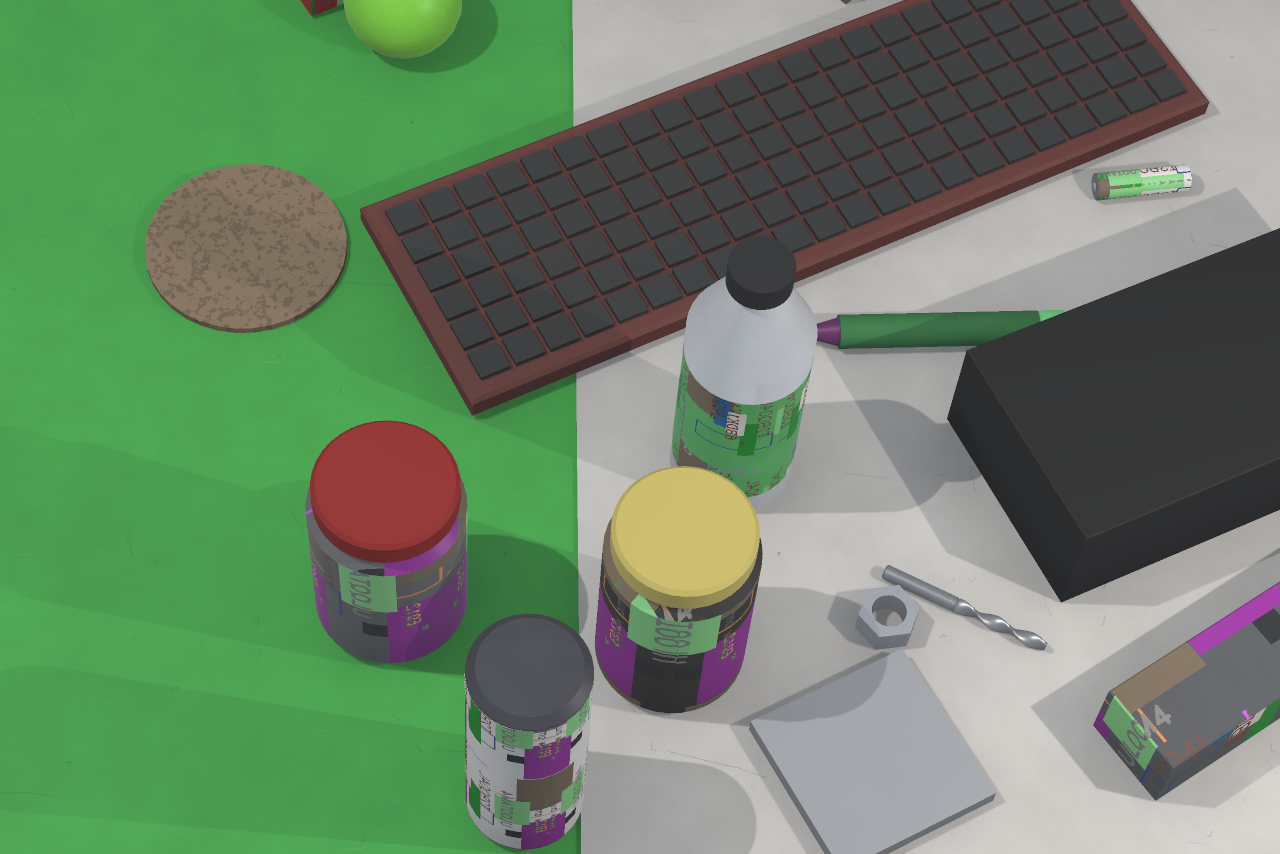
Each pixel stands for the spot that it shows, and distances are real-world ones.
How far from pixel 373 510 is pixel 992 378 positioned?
30.6cm

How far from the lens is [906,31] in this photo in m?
1.43

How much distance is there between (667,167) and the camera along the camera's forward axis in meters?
1.38

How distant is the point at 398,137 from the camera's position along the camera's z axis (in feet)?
4.60

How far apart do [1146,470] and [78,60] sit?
0.60m

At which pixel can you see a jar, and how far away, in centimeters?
(388, 541), 115.2 centimeters

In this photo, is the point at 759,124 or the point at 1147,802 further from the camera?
the point at 759,124

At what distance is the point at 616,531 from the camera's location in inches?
45.31

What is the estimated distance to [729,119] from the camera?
139.7 cm

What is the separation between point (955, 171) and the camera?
138.7 centimetres

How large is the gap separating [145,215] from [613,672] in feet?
1.17

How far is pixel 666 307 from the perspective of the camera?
1.34 metres

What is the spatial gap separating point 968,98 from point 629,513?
0.38 m

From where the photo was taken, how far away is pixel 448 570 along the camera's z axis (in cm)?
119.0

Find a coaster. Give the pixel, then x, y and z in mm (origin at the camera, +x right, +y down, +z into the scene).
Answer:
(246, 248), at (-199, -90, 1356)

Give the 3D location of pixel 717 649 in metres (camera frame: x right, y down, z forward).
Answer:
(0.034, 0.098, 1.185)

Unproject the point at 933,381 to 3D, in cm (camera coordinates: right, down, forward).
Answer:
(14.6, -2.3, 133.9)

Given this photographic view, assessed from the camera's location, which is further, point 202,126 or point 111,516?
point 202,126

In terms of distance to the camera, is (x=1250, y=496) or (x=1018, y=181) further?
(x=1018, y=181)
